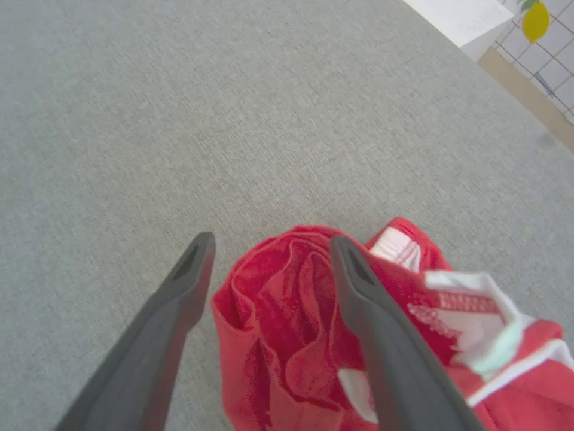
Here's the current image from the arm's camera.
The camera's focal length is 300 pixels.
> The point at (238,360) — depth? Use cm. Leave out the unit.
11.5
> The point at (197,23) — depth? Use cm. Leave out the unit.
24.0
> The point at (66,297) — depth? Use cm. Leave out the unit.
17.1
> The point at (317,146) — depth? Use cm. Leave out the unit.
21.0
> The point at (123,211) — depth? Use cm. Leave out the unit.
18.6
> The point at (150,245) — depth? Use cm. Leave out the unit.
18.0
